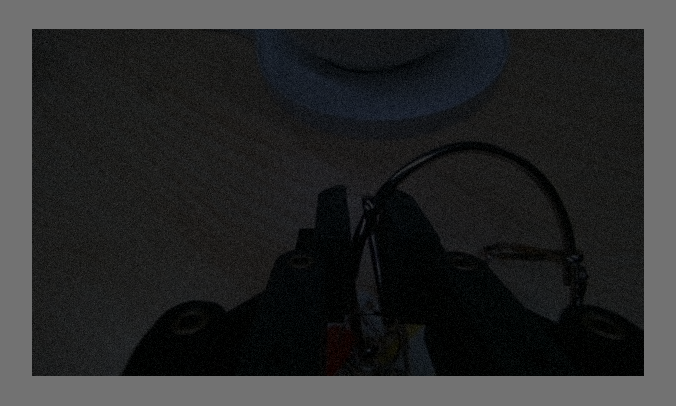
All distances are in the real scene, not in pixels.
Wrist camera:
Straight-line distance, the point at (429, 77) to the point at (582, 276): 130 mm.
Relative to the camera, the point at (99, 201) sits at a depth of 173 mm.
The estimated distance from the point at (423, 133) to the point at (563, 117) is 84 mm.
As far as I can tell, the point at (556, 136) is 176 mm from the camera.
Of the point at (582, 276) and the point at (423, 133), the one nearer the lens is the point at (582, 276).
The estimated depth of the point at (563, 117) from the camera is 183 mm.
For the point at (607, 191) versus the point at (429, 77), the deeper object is the point at (429, 77).
